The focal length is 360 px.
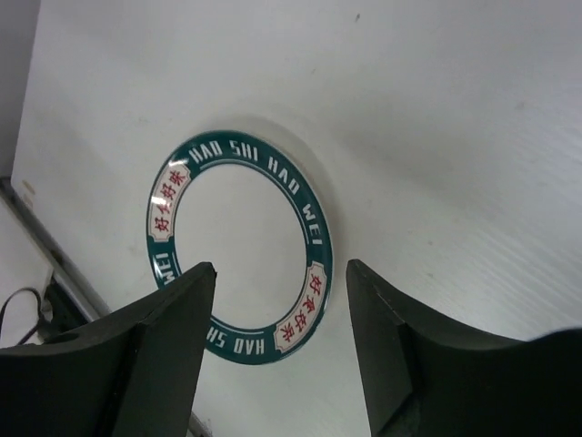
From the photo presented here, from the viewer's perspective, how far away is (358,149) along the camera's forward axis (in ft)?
0.734

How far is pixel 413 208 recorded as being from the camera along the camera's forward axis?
0.695 feet

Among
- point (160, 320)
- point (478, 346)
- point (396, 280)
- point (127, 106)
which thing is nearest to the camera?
point (478, 346)

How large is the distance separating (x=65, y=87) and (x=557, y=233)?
45.1cm

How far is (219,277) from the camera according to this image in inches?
11.60

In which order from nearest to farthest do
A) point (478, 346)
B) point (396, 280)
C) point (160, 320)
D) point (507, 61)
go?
point (478, 346) < point (160, 320) < point (507, 61) < point (396, 280)

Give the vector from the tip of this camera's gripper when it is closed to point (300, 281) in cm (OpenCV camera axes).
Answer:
(1.1, 2.3, 10.4)

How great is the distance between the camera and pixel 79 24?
350 mm

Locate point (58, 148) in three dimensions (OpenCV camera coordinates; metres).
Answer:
(-0.265, -0.082, 0.402)

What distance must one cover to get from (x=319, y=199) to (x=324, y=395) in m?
0.146

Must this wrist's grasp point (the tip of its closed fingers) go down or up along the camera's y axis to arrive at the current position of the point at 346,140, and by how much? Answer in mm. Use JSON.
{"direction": "up", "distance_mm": 70}

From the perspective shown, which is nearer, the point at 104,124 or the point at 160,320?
the point at 160,320

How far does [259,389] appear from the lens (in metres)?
0.297

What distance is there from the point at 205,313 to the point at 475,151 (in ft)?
0.522

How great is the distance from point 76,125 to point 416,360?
42.0 cm

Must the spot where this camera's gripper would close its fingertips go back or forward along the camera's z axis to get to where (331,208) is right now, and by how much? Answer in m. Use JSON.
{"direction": "forward", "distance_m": 0.090}

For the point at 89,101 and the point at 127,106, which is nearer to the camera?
the point at 127,106

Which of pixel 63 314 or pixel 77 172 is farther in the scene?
pixel 63 314

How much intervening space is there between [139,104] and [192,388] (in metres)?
0.280

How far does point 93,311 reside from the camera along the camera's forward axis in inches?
16.62

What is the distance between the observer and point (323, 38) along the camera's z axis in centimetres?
22.4

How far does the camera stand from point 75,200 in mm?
401

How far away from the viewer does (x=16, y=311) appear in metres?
0.519

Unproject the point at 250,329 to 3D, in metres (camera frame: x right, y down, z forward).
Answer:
(-0.033, 0.085, 0.283)

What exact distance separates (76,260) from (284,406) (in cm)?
29.8

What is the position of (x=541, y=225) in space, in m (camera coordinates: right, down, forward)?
(0.126, 0.002, 0.180)

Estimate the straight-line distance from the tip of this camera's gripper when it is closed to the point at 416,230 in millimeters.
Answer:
102
